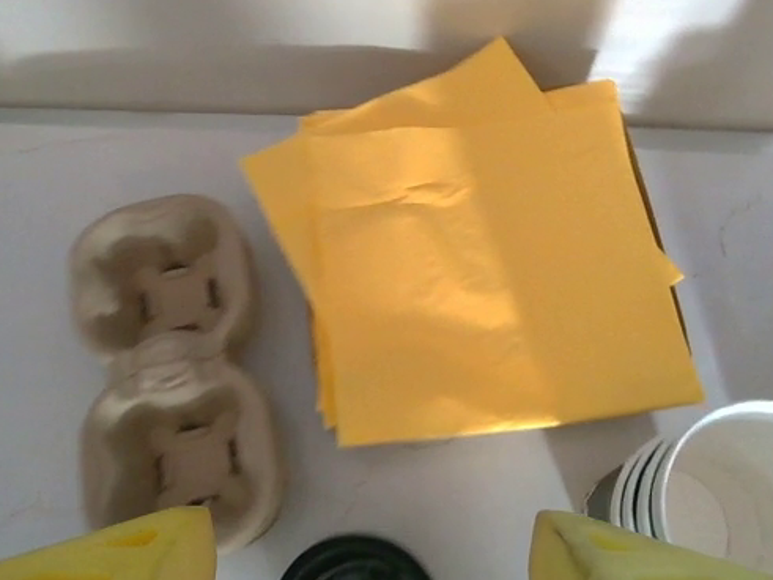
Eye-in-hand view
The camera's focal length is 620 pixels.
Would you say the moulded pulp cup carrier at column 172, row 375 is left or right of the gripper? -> left
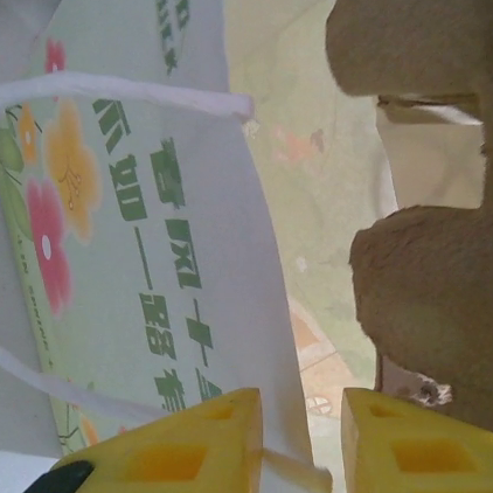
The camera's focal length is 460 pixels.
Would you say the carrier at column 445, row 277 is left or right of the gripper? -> right
